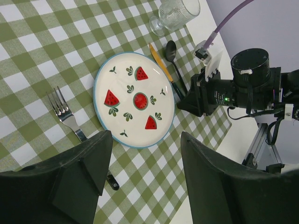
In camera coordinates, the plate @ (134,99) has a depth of 39.4 cm.
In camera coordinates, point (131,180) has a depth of 37.3 cm.
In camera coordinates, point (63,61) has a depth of 31.9 cm.
